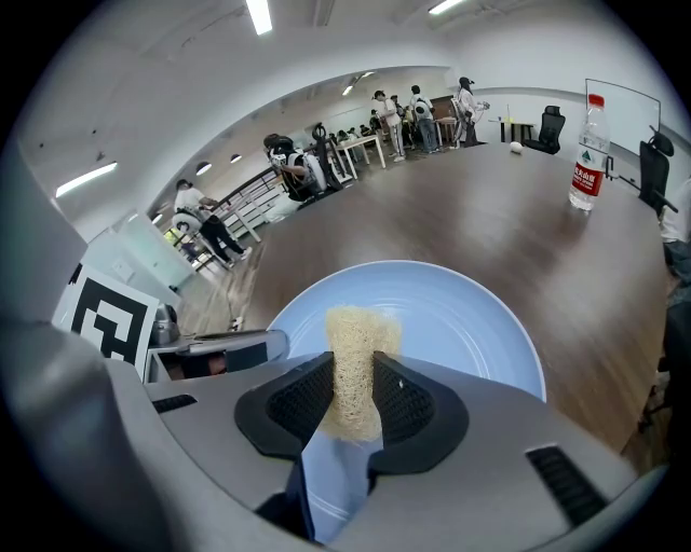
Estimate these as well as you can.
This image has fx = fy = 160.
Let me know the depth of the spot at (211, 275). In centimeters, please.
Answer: Approximately 260.6 cm.
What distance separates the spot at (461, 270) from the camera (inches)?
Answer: I'd say 7.2 in.
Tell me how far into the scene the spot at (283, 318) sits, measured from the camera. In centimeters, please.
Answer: It's about 17.7 cm away.
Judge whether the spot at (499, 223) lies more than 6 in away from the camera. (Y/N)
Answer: Y
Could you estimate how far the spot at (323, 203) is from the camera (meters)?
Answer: 0.508 m or so.
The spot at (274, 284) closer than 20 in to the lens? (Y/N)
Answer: Y
